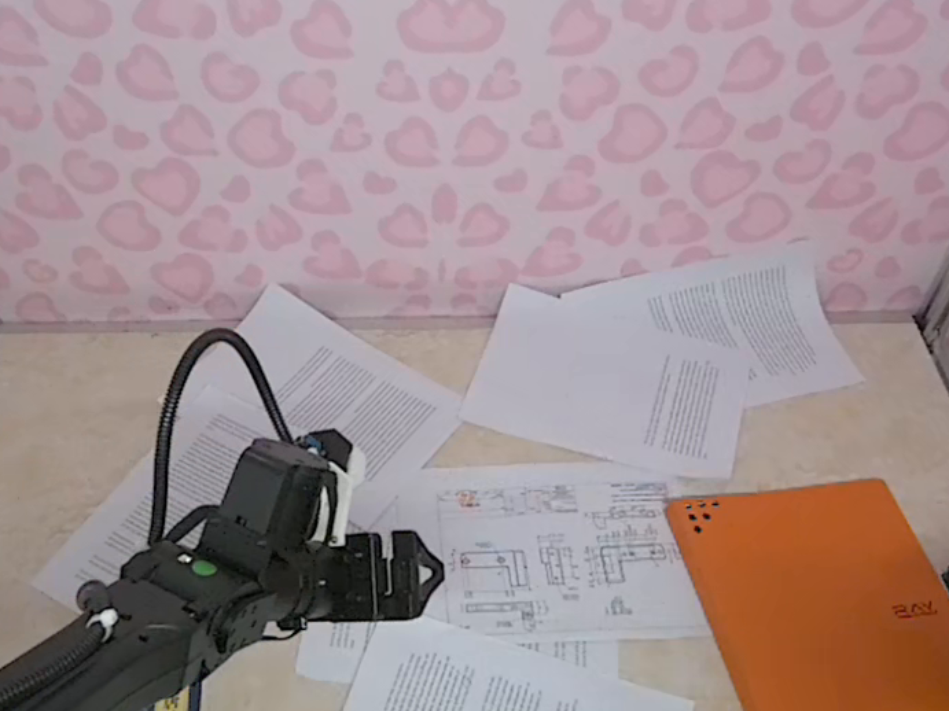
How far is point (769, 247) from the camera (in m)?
1.188
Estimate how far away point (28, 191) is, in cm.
112.7
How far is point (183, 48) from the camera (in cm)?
100.0
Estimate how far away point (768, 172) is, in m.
1.112
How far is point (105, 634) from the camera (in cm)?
56.1
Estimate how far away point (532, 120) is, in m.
1.066
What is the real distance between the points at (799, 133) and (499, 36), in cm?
34.0
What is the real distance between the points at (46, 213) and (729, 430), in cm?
79.4
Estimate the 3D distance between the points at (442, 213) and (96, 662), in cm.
73.8
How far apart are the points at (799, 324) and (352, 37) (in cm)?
62.9
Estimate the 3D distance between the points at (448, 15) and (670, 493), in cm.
53.0
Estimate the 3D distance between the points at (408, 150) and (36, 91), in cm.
38.2
